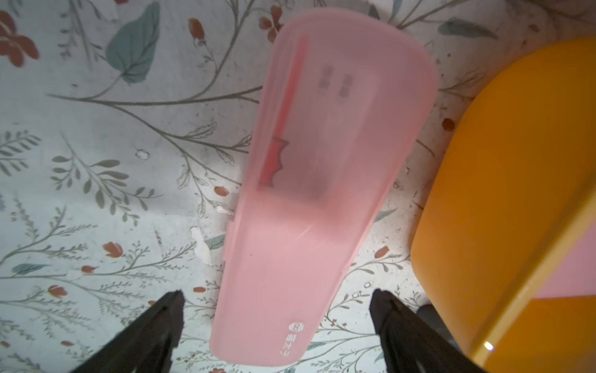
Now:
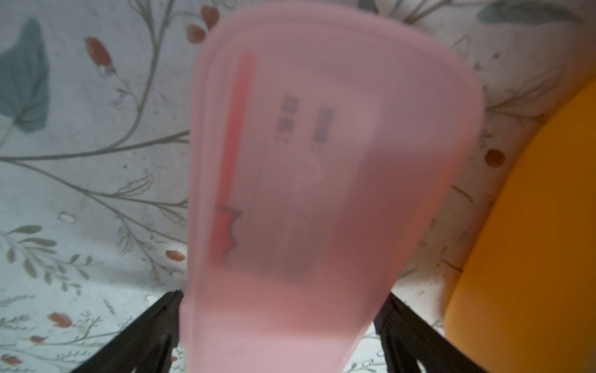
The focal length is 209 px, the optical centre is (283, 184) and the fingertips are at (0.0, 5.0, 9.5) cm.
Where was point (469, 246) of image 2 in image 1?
[429, 189]
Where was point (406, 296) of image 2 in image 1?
[388, 232]
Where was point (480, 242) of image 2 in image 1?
[438, 186]
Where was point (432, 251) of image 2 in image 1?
[407, 194]
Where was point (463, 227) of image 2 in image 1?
[428, 176]
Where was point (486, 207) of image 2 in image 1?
[443, 160]
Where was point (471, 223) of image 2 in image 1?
[433, 173]
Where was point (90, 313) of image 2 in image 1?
[141, 243]
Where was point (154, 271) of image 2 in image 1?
[202, 204]
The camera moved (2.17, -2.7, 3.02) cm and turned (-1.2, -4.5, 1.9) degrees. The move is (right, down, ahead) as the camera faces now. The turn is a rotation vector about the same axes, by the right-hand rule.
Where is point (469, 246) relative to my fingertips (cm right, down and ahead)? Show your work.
Same point in image 1: (429, 189)
Lens distortion: small
With the camera's turn undone = (429, 189) rotated by (1.2, 4.5, -1.9) degrees = (455, 179)
Parallax in y = 179 - 246 = -67 px
Pixels from centre = 179 - 184 = -5 px
Depth = (focal length × move down - pixels from centre × move ahead) / parallax = (209 × (-2.7) - (-5) × 3.02) / (-67) = (-564.3 - (-15.1)) / (-67) = -549.2 / (-67) = 8.2 cm
Right of the camera = (x - centre x) × depth / focal length = (469 - 283) × 8.2 / 209 = 7.3 cm
Down from the camera = (y - centre y) × depth / focal length = (246 - 184) × 8.2 / 209 = 2.4 cm
From the fingertips = (right, down, depth) - fingertips = (7.3, 2.4, 8.2) - (0.0, 5.0, 9.5) = (7.3, -2.6, -1.3) cm
Between the fingers? no
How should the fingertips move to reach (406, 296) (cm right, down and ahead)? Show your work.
Same point in image 1: (388, 232)
Lens distortion: small
With the camera's turn undone = (388, 232) rotated by (1.2, 4.5, -1.9) degrees = (410, 226)
Parallax in y = 226 - 296 = -70 px
Pixels from centre = 226 - 184 = 42 px
Depth = (focal length × move down - pixels from centre × move ahead) / parallax = (209 × (-2.7) - 42 × 3.02) / (-70) = (-564.3 - 126.84) / (-70) = -691.14 / (-70) = 9.9 cm
Right of the camera ≈ 5.8 cm
Down from the camera ≈ 5.0 cm
From the fingertips = (right, down, depth) - fingertips = (5.8, 5.0, 9.9) - (0.0, 5.0, 9.5) = (5.8, 0.0, 0.4) cm
Between the fingers? no
